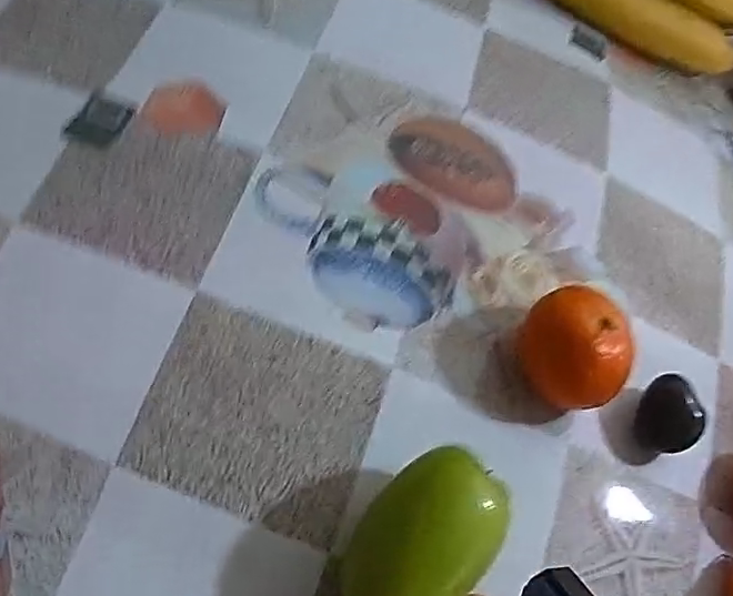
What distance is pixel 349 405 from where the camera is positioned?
0.670 feet

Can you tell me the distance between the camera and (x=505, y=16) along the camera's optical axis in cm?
31.5

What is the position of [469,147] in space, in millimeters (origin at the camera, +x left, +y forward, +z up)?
(-42, 266, 60)

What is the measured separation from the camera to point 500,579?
192 mm

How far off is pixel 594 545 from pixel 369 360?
0.317 ft

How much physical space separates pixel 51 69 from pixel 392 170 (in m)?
0.137

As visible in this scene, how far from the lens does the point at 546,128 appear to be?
28.2 centimetres

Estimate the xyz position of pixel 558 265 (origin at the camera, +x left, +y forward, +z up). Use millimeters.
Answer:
(-73, 252, 13)

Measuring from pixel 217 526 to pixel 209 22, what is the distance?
20.0 centimetres

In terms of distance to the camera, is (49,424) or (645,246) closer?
(49,424)

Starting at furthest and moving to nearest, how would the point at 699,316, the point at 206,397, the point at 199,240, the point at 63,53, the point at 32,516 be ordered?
1. the point at 699,316
2. the point at 63,53
3. the point at 199,240
4. the point at 206,397
5. the point at 32,516

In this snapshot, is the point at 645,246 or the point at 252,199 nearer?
the point at 252,199

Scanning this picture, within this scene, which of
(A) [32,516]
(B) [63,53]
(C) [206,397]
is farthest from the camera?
(B) [63,53]

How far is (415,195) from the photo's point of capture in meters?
0.249

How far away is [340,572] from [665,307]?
167 mm

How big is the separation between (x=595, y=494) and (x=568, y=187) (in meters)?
0.123

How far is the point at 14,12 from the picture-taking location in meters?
0.244

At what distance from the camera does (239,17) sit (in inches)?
10.59

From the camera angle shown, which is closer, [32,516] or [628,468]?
[32,516]

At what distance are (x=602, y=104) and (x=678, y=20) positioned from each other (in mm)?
84

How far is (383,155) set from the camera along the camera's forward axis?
25.3cm

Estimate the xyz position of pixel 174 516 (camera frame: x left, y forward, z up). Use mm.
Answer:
(52, 175, -60)

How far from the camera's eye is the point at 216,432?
18.9cm
